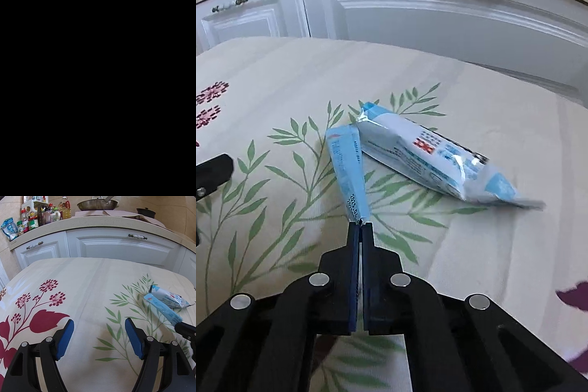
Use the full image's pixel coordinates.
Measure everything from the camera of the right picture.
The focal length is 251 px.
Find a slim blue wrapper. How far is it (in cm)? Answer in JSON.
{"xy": [348, 166], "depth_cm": 14.1}
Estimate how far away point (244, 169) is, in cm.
18.0
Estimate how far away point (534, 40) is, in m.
0.387
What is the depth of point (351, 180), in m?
0.136
